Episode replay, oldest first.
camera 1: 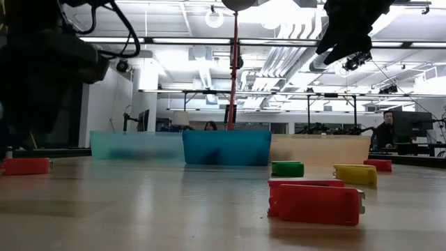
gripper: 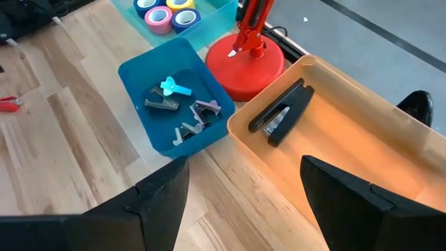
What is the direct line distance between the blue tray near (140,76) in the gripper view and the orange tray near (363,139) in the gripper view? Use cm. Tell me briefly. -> It's about 38.3 cm.
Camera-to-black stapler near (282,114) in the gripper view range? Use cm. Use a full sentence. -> The camera is 35.0 cm from the black stapler near (282,114) in the gripper view.
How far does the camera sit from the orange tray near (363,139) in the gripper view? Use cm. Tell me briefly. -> Depth: 34.8 cm.
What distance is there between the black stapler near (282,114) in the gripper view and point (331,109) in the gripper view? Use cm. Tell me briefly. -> They're about 9.1 cm apart.
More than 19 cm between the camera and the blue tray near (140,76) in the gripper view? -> Yes.
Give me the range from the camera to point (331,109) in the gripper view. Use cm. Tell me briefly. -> 37.5 cm, roughly.
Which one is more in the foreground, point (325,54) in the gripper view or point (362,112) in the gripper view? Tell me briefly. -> Going with point (362,112) in the gripper view.
